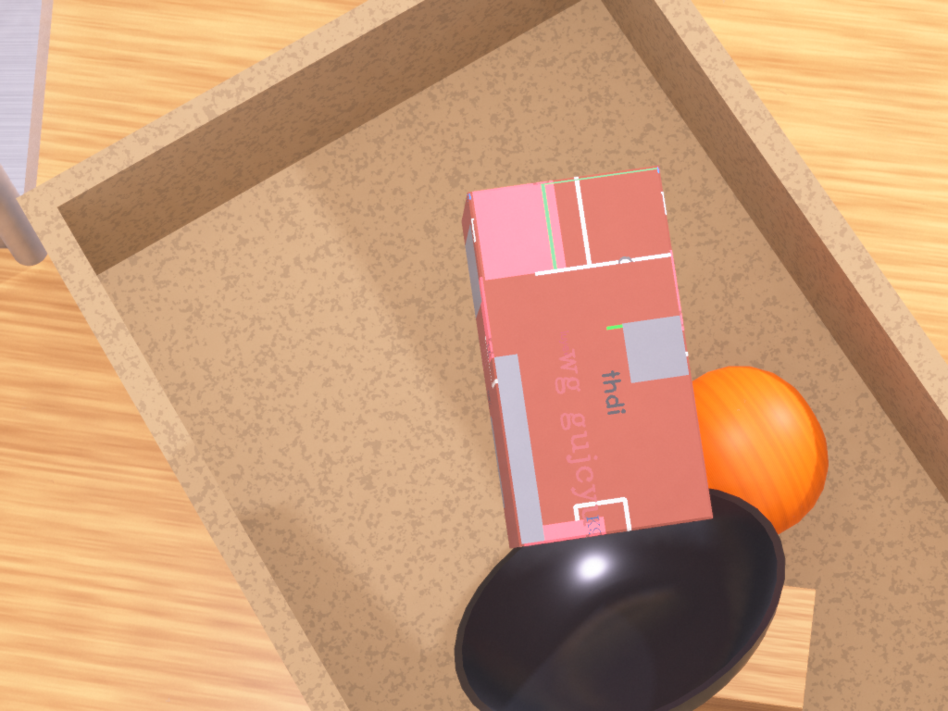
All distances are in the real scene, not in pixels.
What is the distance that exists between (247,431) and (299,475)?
2.8 cm

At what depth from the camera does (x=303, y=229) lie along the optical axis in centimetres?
107.1

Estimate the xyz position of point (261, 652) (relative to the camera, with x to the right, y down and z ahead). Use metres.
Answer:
(-0.082, 0.114, 1.016)

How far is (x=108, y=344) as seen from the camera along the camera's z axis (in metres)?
0.983

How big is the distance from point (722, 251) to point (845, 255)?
0.295 feet

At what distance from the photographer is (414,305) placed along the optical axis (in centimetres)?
105.6

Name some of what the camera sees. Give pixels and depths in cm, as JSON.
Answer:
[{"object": "bowl", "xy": [623, 617], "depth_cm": 96.4}]

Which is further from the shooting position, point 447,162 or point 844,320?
point 447,162

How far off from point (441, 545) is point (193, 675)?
0.107m

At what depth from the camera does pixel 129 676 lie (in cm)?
101.7

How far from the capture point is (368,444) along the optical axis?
1038 millimetres

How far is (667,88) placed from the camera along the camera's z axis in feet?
3.508

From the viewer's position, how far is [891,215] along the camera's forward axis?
1.057 meters

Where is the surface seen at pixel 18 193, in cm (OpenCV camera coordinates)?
(-17.8, -6.3, 103.2)

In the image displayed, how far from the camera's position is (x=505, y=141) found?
1.077 metres

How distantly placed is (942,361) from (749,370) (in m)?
0.072

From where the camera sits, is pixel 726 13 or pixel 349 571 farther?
pixel 726 13
